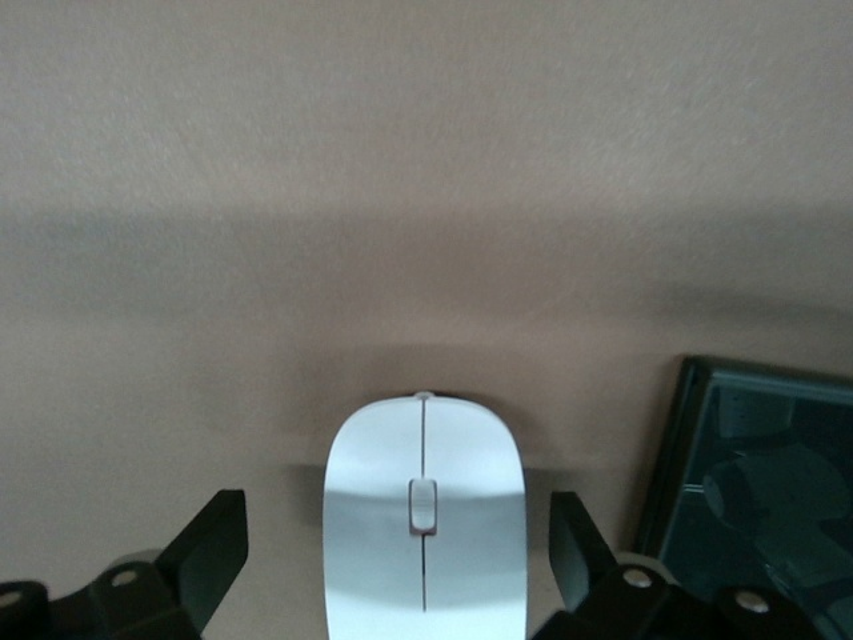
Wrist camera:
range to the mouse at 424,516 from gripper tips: 32 millimeters
